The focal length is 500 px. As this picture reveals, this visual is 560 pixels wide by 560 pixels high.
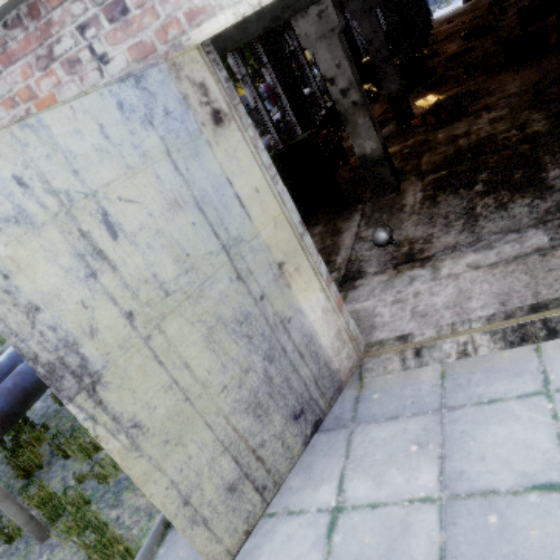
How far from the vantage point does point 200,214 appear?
446 centimetres

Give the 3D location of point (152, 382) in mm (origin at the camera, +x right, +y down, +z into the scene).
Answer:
(-993, 817, 4013)

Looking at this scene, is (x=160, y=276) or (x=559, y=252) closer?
(x=160, y=276)

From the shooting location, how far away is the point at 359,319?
22.5 ft

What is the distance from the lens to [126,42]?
484 centimetres

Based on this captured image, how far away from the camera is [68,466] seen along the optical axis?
7.55 metres

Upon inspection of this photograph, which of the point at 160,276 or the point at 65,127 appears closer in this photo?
the point at 65,127

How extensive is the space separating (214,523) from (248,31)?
8795 millimetres

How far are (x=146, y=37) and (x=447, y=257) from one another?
4813 millimetres

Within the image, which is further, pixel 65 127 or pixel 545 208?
pixel 545 208

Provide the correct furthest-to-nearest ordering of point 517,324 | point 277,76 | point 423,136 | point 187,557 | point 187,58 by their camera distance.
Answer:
1. point 277,76
2. point 423,136
3. point 517,324
4. point 187,557
5. point 187,58

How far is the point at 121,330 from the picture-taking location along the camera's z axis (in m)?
3.87

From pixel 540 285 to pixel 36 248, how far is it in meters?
5.12

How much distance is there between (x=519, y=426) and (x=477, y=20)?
31.8 m

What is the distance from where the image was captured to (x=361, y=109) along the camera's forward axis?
32.1 feet

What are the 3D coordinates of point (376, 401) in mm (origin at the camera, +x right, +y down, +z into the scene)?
(1093, 1355, 5430)

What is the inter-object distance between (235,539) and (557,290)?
4.25m

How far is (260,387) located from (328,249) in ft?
17.0

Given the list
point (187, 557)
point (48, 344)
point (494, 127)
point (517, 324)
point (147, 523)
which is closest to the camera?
point (48, 344)

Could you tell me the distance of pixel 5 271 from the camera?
3.36 meters

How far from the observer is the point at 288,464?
498 centimetres

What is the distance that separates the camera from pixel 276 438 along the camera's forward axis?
16.0 feet

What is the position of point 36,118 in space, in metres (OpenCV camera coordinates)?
(-1.66, -1.11, 3.57)
